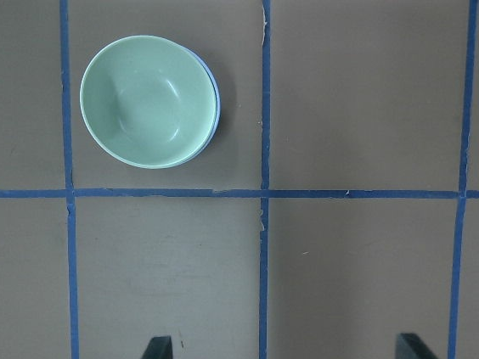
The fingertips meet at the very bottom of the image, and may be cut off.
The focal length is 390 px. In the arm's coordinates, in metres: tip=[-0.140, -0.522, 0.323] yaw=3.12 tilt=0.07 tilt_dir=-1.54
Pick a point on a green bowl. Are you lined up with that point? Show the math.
Green bowl: at (143, 103)
Going straight down, the gripper lands at: (264, 239)
Gap right in the image: about -0.138 m
Gap up in the image: about 0.166 m
Image right, in the arm's axes = (cos(yaw), sin(yaw)) = (cos(3.12), sin(3.12)) = (-1.000, 0.022)
Image up, in the arm's axes = (-sin(yaw), cos(yaw)) = (-0.022, -1.000)
Move = gap right * image right + gap up * image up = -0.138 * (-1.000, 0.022) + 0.166 * (-0.022, -1.000) = (0.134, -0.169) m
New position = tip + move = (-0.140, -0.522) + (0.134, -0.169) = (-0.006, -0.691) m
Length of the move = sqrt(0.134^2 + (-0.169)^2) = 0.216 m
Lined up (within 0.02 m)? 0.216 >= 0.02, so no
